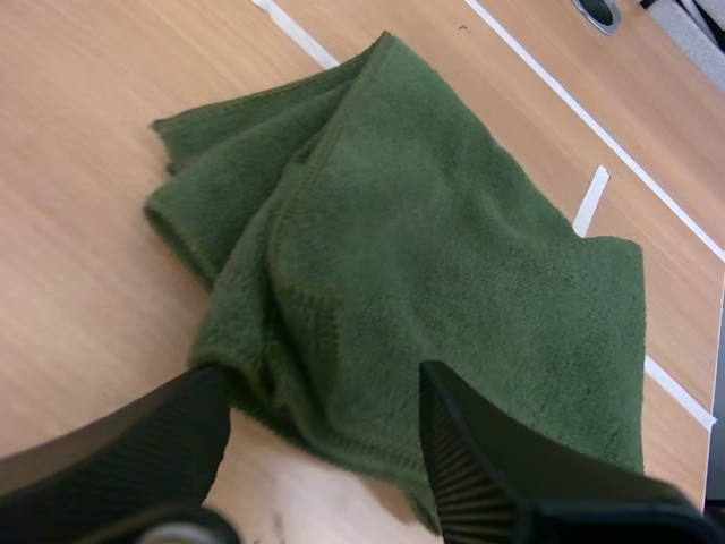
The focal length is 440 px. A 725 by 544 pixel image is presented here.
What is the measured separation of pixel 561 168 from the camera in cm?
31.5

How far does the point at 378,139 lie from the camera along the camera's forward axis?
16.0 cm

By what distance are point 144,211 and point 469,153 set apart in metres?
0.135

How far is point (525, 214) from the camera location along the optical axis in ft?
0.648

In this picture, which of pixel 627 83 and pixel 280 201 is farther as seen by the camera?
pixel 627 83

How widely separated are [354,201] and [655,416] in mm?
246

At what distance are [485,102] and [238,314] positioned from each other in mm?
257

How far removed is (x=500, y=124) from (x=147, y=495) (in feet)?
0.970

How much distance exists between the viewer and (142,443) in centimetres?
6.7

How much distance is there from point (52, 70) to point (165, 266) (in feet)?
0.307

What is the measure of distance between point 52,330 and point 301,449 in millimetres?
95

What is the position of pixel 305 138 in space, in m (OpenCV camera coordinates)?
(-0.024, -0.048, 0.160)

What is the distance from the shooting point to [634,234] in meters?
0.329

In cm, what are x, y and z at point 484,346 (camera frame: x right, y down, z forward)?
(3.9, 2.7, 15.1)

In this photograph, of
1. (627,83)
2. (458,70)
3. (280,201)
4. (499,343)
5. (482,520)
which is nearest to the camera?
(482,520)

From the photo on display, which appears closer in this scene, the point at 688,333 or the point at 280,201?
the point at 280,201

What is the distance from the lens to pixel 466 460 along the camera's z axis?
0.062 meters

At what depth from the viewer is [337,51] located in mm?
254

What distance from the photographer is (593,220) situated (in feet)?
1.015

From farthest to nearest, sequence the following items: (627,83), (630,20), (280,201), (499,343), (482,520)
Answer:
(630,20)
(627,83)
(499,343)
(280,201)
(482,520)

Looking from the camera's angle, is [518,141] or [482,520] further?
[518,141]

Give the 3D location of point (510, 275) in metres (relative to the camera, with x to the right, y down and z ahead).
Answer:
(0.054, 0.003, 0.169)

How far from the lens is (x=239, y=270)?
115mm
